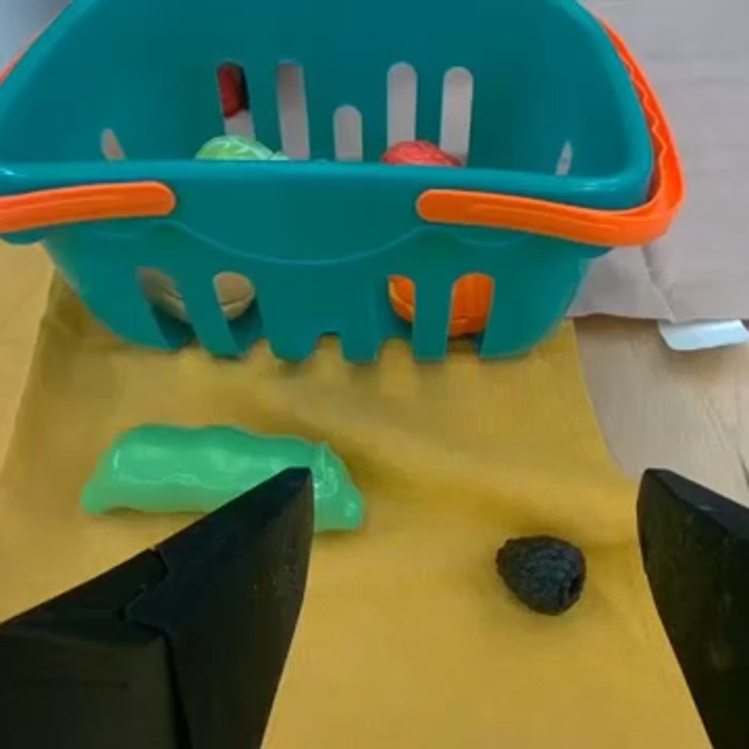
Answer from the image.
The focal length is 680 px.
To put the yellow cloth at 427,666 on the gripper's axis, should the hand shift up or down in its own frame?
Down

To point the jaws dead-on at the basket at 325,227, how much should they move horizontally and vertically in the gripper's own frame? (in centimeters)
Left 3.7 cm, up 3.1 cm

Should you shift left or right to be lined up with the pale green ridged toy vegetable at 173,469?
Left

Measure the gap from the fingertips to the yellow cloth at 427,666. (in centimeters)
Approx. 11.0 cm

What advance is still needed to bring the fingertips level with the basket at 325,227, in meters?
Approx. 0.096 m

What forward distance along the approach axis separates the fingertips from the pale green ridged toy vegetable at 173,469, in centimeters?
Approx. 9.4 cm

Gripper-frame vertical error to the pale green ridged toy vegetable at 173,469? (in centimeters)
Down 4.3 cm

